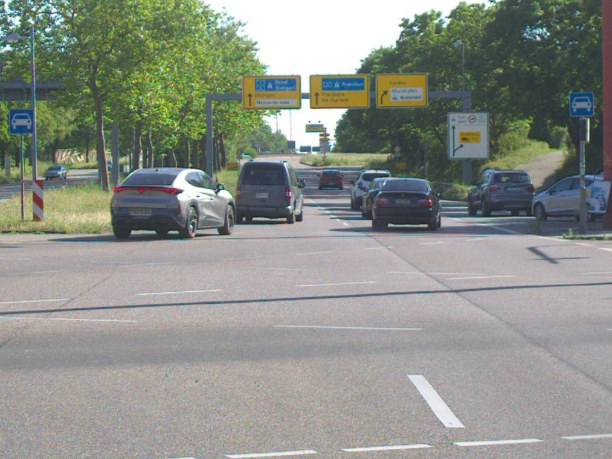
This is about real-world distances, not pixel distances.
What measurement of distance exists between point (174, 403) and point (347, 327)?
21.0 ft

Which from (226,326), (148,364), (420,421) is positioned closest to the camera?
(420,421)

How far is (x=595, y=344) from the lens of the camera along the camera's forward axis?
18.6m

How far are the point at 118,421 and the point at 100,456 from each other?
1.47 m

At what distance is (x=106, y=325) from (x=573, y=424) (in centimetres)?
829

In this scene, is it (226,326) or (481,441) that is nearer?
(481,441)

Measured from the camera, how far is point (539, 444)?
11981mm

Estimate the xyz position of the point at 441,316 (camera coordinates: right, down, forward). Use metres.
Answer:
(1.40, 0.89, 21.53)

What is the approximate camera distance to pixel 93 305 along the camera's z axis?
2329 centimetres

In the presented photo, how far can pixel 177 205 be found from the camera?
45488mm

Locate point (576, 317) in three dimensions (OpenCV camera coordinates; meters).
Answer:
(2.79, 0.90, 21.52)

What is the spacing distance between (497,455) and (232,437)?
1592 millimetres

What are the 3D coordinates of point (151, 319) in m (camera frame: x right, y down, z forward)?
(-1.57, 0.91, 21.05)

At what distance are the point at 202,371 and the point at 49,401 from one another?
2349 millimetres

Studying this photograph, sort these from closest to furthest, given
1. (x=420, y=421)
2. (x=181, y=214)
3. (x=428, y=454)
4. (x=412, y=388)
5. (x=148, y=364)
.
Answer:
(x=428, y=454)
(x=420, y=421)
(x=412, y=388)
(x=148, y=364)
(x=181, y=214)

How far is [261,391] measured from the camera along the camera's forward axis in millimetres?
14546

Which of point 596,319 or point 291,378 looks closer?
point 291,378

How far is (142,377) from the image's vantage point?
50.9ft

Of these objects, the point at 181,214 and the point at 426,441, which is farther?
the point at 181,214

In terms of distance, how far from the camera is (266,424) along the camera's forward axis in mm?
12724

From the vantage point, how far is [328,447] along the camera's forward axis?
11.8 metres

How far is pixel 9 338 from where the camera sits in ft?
62.0

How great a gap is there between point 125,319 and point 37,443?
9249 mm
